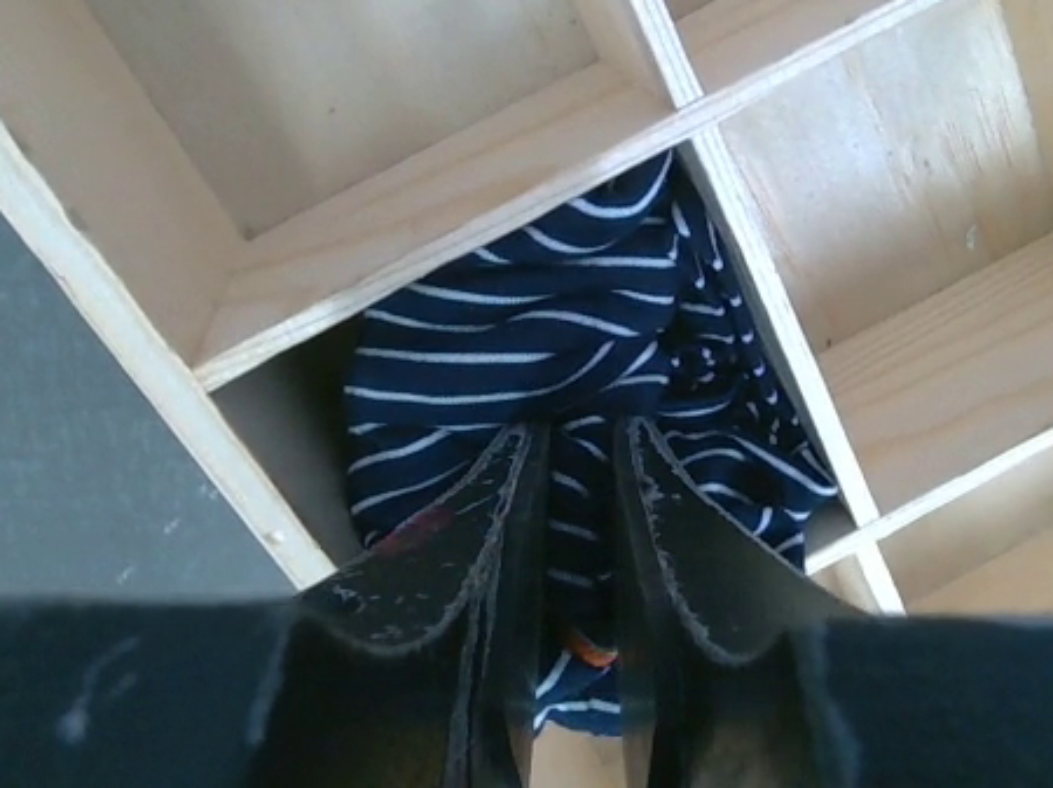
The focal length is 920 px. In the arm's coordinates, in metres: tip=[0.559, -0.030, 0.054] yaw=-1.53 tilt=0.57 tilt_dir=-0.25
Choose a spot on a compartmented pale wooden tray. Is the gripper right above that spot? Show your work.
Compartmented pale wooden tray: pixel (277, 12)
Spot straight below the gripper: (578, 419)
Offset right in the picture ~ -0.044 m
Offset up in the picture ~ 0.063 m
Picture right, in the arm's axes = (cos(yaw), sin(yaw)) = (cos(-1.53), sin(-1.53)) = (0.041, -0.999)
Picture up, in the arm's axes = (-sin(yaw), cos(yaw)) = (0.999, 0.041)
Move = offset right * picture right + offset up * picture up = -0.044 * (0.041, -0.999) + 0.063 * (0.999, 0.041) = (0.061, 0.047) m
Target = tip + move = (0.559, -0.030) + (0.061, 0.047) = (0.620, 0.017) m
Distance to move = sqrt(0.061**2 + 0.047**2) = 0.077 m
Lined up (within 0.02 m)? 0.077 >= 0.02, so no
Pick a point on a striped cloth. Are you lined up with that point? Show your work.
Striped cloth: pixel (604, 312)
Spot straight below the gripper: (578, 419)
Offset right in the picture ~ 0.002 m
Offset up in the picture ~ 0.023 m
Picture right, in the arm's axes = (cos(yaw), sin(yaw)) = (cos(-1.53), sin(-1.53)) = (0.041, -0.999)
Picture up, in the arm's axes = (-sin(yaw), cos(yaw)) = (0.999, 0.041)
Move = offset right * picture right + offset up * picture up = 0.002 * (0.041, -0.999) + 0.023 * (0.999, 0.041) = (0.023, -0.001) m
Target = tip + move = (0.559, -0.030) + (0.023, -0.001) = (0.582, -0.031) m
Distance to move = sqrt(0.023**2 + (-0.001)**2) = 0.023 m
Lined up (within 0.02 m)? 0.023 >= 0.02, so no
